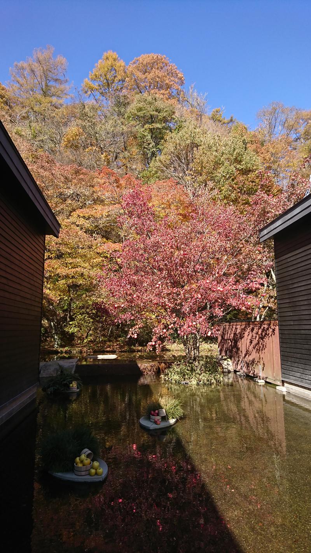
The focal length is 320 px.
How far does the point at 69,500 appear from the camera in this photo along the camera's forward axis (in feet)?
10.2

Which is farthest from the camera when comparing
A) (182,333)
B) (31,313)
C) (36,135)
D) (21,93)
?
(21,93)

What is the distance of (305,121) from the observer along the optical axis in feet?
85.8

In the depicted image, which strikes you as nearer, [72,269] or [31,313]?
[31,313]

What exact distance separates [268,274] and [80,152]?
14.9 m

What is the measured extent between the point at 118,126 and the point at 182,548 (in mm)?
26334

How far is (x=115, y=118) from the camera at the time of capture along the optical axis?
25453mm

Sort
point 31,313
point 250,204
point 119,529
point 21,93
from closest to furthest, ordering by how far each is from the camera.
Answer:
point 119,529, point 31,313, point 250,204, point 21,93

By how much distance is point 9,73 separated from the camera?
27953 mm

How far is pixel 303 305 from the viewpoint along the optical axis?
740cm

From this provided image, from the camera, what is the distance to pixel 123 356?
47.6ft

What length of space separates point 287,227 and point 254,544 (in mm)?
6634

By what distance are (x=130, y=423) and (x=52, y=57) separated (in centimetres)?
3420

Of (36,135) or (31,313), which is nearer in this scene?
(31,313)

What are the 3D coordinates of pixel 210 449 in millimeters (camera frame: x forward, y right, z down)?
(4426, 762, 2419)

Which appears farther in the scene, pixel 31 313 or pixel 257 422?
pixel 31 313

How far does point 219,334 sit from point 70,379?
308 inches

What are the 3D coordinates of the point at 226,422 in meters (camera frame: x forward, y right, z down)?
(5.70, 1.28, 2.62)

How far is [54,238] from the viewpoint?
13.4m

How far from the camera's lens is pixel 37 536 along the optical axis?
254cm

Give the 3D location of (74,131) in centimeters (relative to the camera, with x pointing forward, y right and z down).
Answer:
(2178, -557, -996)

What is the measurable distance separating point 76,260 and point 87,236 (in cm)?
138

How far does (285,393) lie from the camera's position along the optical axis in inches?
319
